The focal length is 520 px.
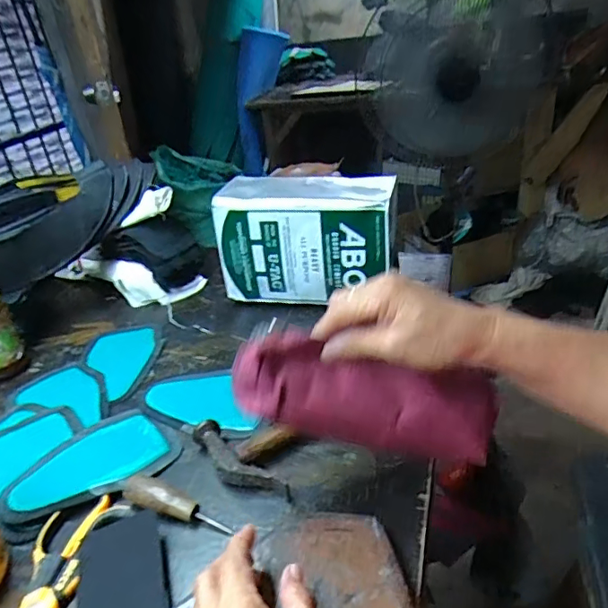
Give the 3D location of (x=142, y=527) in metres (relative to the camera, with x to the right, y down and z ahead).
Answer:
(-0.134, 0.186, 0.431)

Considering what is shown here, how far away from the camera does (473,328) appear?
361mm

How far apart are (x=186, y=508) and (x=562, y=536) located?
1.011m

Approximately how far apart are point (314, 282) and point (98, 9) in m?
2.114

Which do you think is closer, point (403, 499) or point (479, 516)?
point (403, 499)

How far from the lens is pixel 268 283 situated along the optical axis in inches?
27.64

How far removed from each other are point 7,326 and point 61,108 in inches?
70.24

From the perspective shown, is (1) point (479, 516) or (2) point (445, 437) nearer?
(2) point (445, 437)

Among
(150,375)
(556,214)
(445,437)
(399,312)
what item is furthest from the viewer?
(556,214)

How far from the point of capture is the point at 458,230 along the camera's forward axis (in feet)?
5.808

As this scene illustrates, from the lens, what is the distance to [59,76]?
2.013m

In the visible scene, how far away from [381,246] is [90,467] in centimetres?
40.1

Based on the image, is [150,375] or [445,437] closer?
[445,437]

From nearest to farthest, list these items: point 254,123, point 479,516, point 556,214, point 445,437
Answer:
point 445,437, point 479,516, point 556,214, point 254,123

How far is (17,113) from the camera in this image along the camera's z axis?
2.070 metres

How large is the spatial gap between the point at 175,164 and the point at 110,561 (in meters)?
1.909

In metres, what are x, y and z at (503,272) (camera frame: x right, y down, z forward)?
(0.727, -0.116, 1.890)

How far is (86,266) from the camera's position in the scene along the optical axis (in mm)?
815

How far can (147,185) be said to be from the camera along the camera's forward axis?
2.573 feet

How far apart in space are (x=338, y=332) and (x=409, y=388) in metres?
0.071

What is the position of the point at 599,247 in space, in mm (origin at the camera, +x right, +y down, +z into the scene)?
(999, -189, 1753)

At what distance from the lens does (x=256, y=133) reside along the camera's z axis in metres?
2.373

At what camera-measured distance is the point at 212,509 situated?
1.477ft
